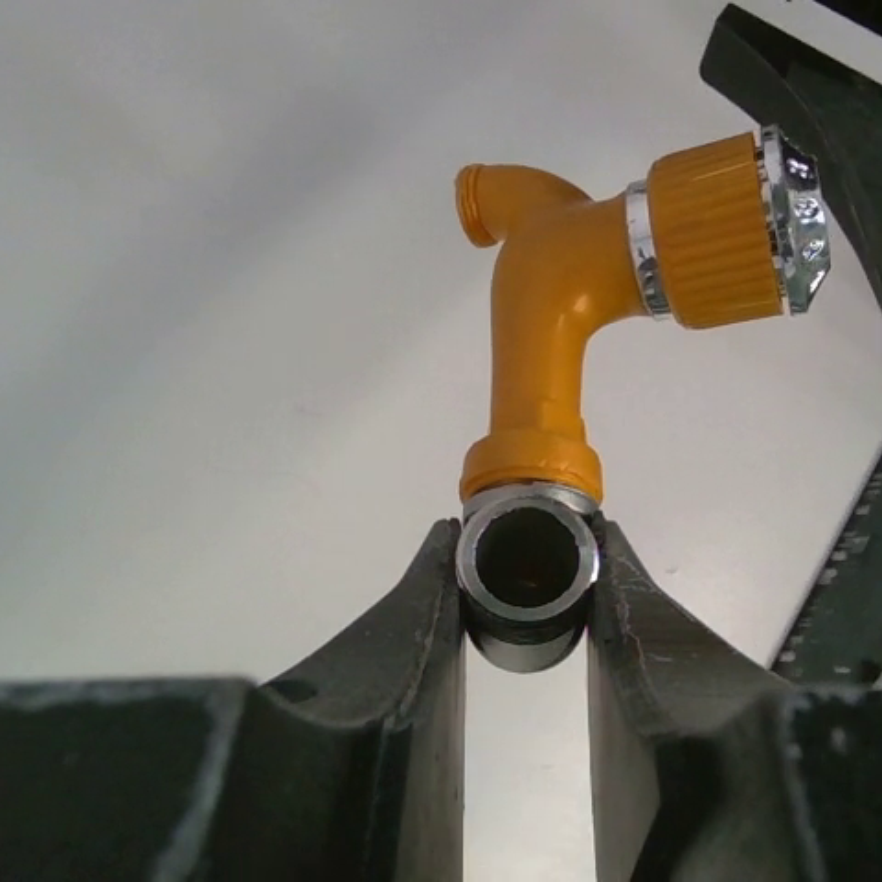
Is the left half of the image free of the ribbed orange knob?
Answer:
yes
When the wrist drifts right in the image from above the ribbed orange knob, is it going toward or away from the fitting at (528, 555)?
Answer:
away from
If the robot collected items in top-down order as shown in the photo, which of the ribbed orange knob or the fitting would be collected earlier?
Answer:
the ribbed orange knob
